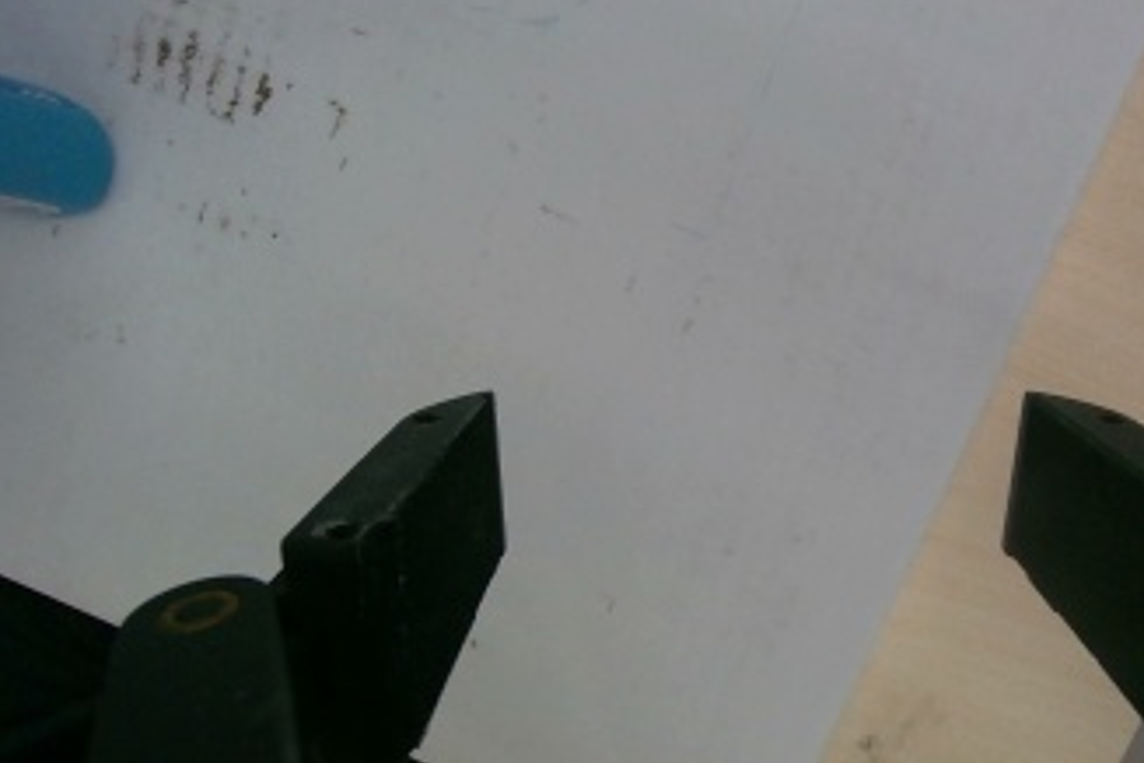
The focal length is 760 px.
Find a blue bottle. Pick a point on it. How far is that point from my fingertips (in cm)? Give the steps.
Where the fingertips would meet: at (744, 442), depth ≈ 11.2 cm
Blue bottle: at (29, 152), depth ≈ 27.3 cm
Forward = object depth - fingertip depth = 27.3 - 11.2 = 16.1 cm
Right of the fingertips ≈ -24.6 cm
Down from the fingertips ≈ -9.6 cm
Straight-line distance = sqrt(forward^2 + right^2 + down^2) = sqrt(16.1^2 + (-24.6)^2 + (-9.6)^2) = 30.9 cm
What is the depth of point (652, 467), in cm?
30.4
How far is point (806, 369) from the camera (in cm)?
29.6
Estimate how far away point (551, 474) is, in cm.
30.8
